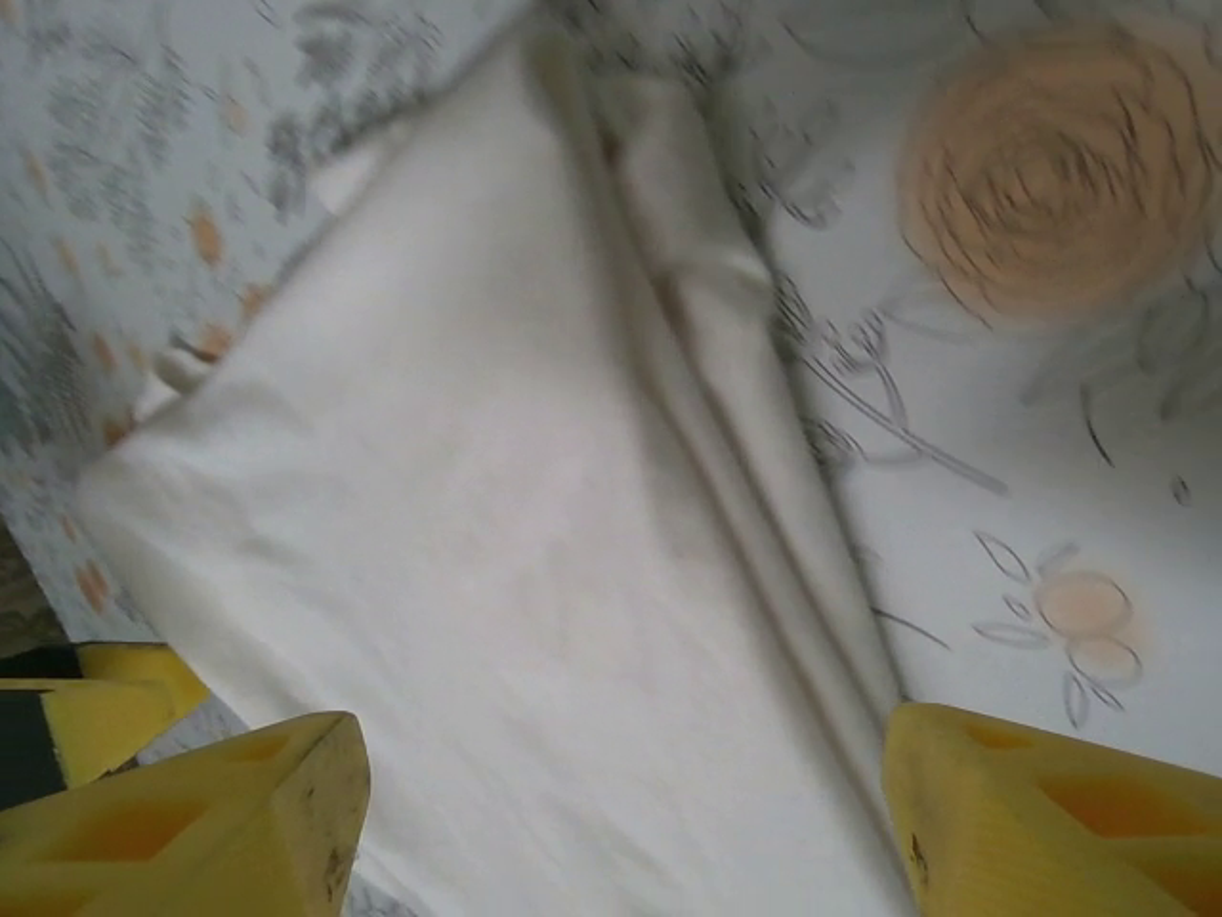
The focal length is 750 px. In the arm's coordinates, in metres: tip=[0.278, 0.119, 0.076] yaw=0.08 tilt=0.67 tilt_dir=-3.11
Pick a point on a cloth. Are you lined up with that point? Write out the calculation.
Cloth: pixel (485, 505)
Where the gripper would land, going straight down: (831, 541)
Offset right in the picture ≈ -0.079 m
Offset up in the picture ≈ -0.010 m (as if seen from straight overhead; perspective puts the point's pixel above the landing spot)
Picture right, in the arm's axes = (cos(yaw), sin(yaw)) = (cos(0.08), sin(0.08)) = (0.997, 0.080)
Picture up, in the arm's axes = (-sin(yaw), cos(yaw)) = (-0.080, 0.997)
Move = offset right × picture right + offset up × picture up = -0.079 × (0.997, 0.080) + (-0.010) × (-0.080, 0.997) = (-0.078, -0.016) m
Target = tip + move = (0.278, 0.119) + (-0.078, -0.016) = (0.200, 0.103) m
Length of the move = √((-0.078)² + (-0.016)²) = 0.080 m
Lined up (within 0.02 m)? 0.080 ≥ 0.02, so no
